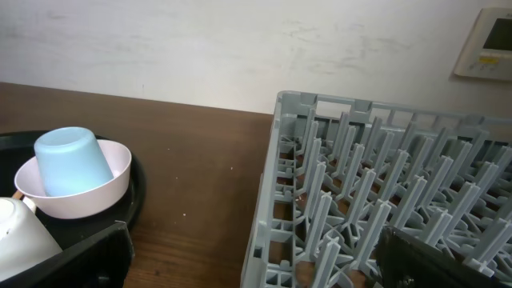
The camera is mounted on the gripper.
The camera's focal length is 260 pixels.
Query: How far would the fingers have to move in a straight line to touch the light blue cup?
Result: About 274 mm.
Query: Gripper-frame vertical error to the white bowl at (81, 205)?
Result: Down by 108 mm.
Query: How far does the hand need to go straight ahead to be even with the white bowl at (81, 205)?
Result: About 155 mm.
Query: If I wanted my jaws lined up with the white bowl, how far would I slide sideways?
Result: Left by 190 mm.
